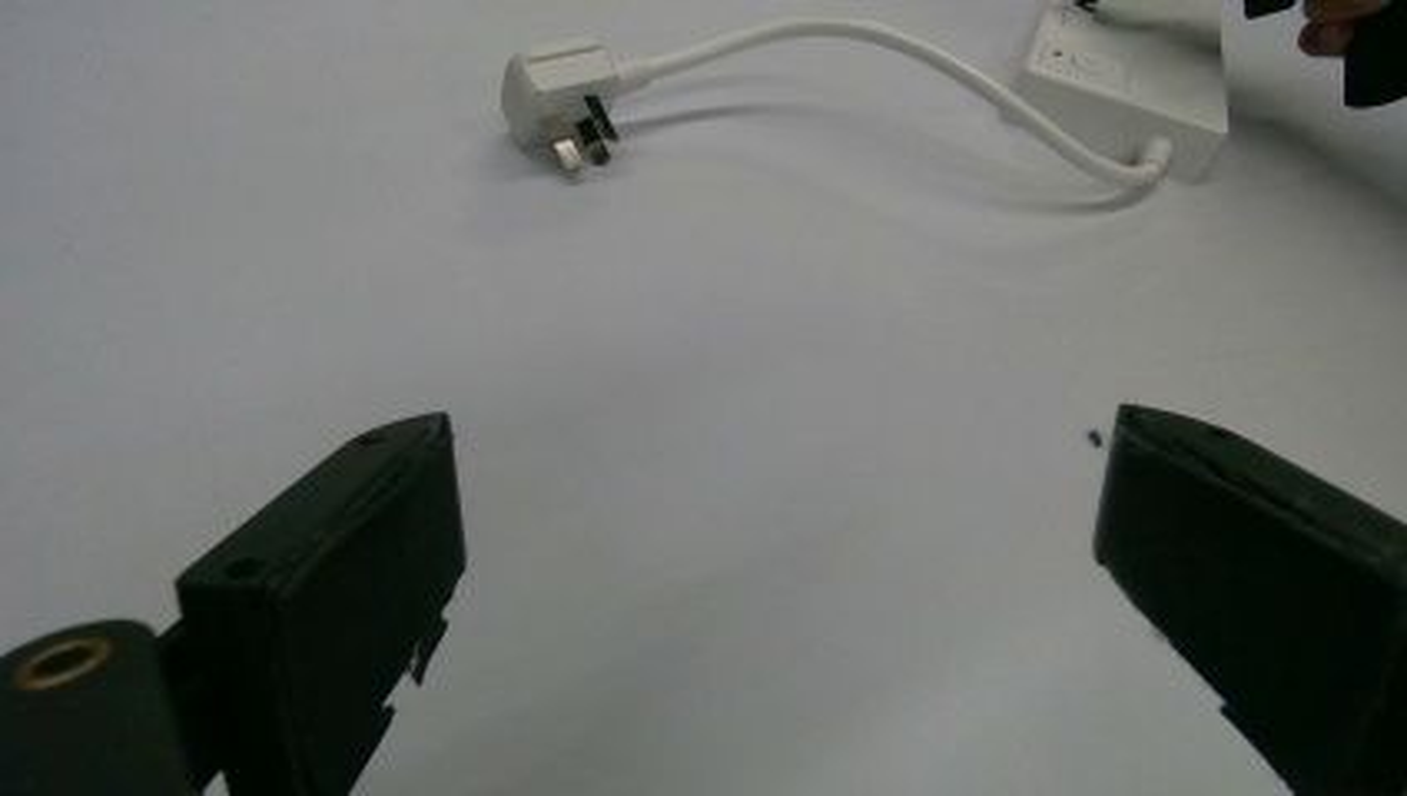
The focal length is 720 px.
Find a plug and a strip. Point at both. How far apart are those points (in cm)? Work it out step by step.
Plug: pixel (562, 87), depth ≈ 23.8 cm
Strip: pixel (1126, 91), depth ≈ 30.2 cm
Difference across the image ≈ 22.7 cm
Depth difference = 30.2 − 23.8 = 6.4 cm
Straight-line distance = √(difference across the image² + depth difference²) = √(22.7² + 6.4²) = 23.6 cm
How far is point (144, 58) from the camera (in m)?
0.271
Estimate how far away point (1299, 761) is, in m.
0.067
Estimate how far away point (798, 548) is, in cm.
17.1
